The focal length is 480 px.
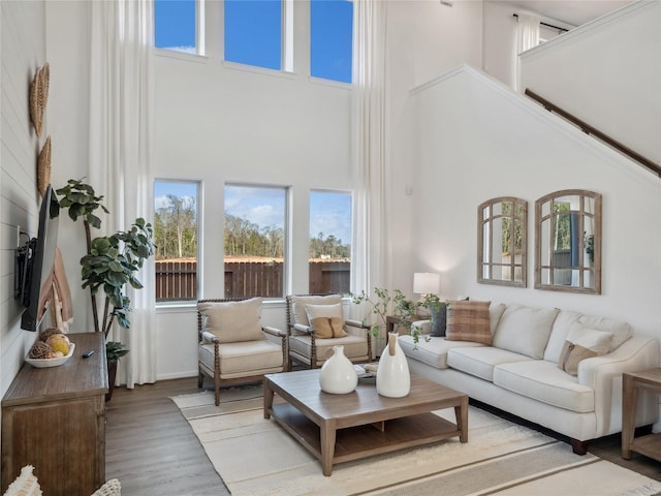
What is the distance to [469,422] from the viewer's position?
4.04 m

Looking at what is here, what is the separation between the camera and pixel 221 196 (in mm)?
5566

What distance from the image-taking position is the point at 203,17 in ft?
18.2

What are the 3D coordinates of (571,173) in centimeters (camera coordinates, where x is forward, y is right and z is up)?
(452, 226, 70)

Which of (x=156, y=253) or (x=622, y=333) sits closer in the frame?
(x=622, y=333)

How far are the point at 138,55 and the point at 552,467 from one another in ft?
17.2

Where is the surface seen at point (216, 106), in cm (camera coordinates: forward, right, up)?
(552, -131, 162)

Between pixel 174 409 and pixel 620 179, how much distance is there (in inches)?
172

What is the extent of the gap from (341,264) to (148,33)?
351 cm

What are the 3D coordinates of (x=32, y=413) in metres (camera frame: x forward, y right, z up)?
(2.28, -1.41, -0.79)

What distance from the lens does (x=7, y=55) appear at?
2.33 meters

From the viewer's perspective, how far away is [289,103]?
19.5 feet

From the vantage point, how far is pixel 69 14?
479 centimetres

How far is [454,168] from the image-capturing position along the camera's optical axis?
594 cm

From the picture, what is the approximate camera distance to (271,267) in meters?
6.03

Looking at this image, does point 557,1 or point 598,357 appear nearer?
point 598,357

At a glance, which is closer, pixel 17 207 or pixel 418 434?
pixel 17 207

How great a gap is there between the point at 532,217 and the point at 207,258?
3568 mm

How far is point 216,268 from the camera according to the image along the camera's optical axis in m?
5.59

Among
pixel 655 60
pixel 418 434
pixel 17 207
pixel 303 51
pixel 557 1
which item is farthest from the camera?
pixel 557 1

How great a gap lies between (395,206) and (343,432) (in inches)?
146

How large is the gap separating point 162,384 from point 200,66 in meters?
3.52

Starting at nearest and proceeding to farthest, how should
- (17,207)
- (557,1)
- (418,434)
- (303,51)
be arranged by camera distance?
(17,207)
(418,434)
(303,51)
(557,1)
